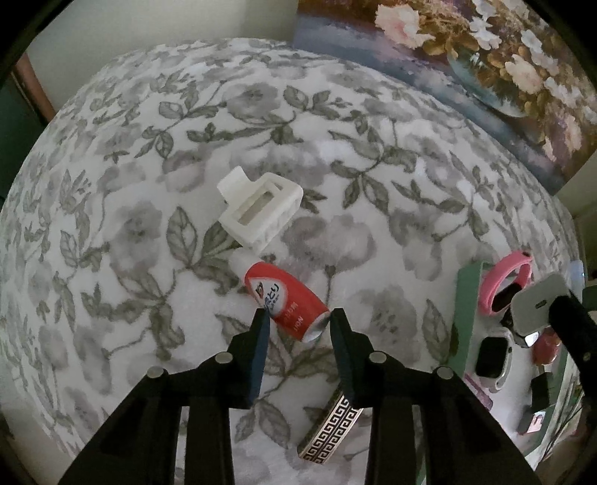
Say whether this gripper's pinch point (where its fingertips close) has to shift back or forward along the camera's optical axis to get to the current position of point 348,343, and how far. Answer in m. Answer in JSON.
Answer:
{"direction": "back", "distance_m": 0.042}

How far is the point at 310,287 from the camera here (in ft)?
0.510

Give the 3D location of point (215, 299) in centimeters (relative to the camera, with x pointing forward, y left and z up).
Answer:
(14.8, 5.6, -3.0)

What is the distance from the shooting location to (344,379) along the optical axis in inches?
3.10

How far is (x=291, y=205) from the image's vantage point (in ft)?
0.463

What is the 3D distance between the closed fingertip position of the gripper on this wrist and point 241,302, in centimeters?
4.2

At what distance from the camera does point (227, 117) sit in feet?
0.632

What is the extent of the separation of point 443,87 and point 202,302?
1.352 feet

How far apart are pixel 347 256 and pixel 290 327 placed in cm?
7.2

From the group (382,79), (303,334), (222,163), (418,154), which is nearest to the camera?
(303,334)

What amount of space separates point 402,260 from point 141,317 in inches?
8.04

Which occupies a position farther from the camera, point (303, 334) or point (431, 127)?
point (431, 127)

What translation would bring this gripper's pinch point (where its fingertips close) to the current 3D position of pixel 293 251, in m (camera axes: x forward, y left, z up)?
(0.031, 0.003, 0.038)

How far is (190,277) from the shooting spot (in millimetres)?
150

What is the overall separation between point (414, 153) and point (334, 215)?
121mm

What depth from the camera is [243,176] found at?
14.6 centimetres

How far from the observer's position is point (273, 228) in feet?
0.479

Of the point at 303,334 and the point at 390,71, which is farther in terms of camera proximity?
the point at 390,71

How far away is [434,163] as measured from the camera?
195 mm

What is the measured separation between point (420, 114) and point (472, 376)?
300 mm

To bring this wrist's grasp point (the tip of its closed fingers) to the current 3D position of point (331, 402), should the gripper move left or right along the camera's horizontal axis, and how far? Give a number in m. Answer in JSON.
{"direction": "right", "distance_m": 0.024}

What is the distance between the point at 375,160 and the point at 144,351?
24.9cm

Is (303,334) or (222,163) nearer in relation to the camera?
(303,334)

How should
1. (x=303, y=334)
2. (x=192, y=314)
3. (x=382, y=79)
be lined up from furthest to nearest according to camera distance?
(x=382, y=79) → (x=192, y=314) → (x=303, y=334)

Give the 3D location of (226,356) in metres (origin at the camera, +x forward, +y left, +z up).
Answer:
(0.079, 0.027, -0.039)

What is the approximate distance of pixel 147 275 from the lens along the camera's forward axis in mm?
146

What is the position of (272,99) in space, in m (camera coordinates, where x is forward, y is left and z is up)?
(0.204, 0.027, 0.168)
